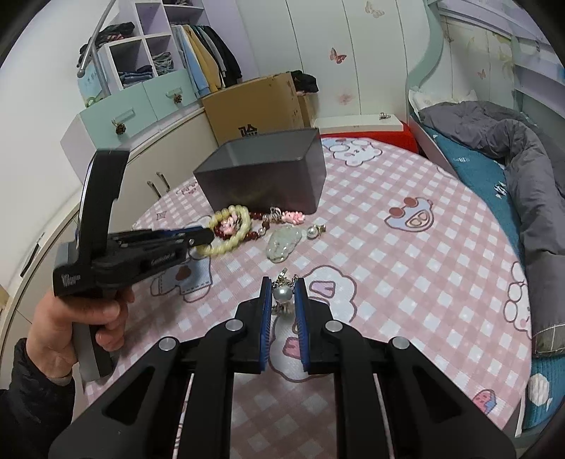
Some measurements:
Operator: What's the camera depth reading for the surface at column 108, row 263? Answer in a sentence.
Robot: The surface at column 108, row 263 is at a depth of 11.1 centimetres.
Operator: Point to the jade pendant, then give the depth in centimetres.
Robot: column 283, row 242, 21.1 centimetres
Operator: Where along the depth axis is the surface at column 183, row 244, counting from the camera? Answer in a sentence.
Robot: The surface at column 183, row 244 is at a depth of 16.9 centimetres.
